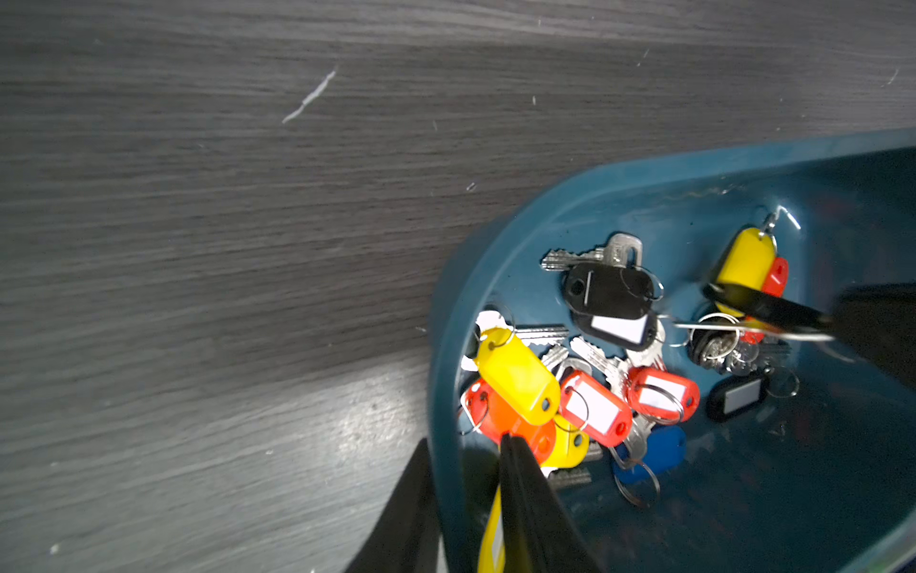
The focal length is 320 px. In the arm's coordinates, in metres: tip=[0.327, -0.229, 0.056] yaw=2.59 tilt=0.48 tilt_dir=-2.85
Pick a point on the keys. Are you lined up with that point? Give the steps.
Keys: at (595, 397)
Going straight down, the gripper lands at: (431, 398)
Offset right in the picture ≈ 0.066 m
Offset up in the picture ≈ 0.000 m
Picture right, in the arm's axes = (cos(yaw), sin(yaw)) = (cos(2.59), sin(2.59)) = (-0.852, 0.524)
Picture up, in the arm's axes = (-sin(yaw), cos(yaw)) = (-0.524, -0.852)
Move = offset right × picture right + offset up × picture up = 0.066 × (-0.852, 0.524) + 0.000 × (-0.524, -0.852) = (-0.056, 0.035) m
New position = tip + move = (0.327, -0.229) + (-0.056, 0.035) = (0.271, -0.194) m
Distance to move = √((-0.056)² + 0.035²) = 0.066 m
Lined up (within 0.02 m)? 0.066 ≥ 0.02, so no
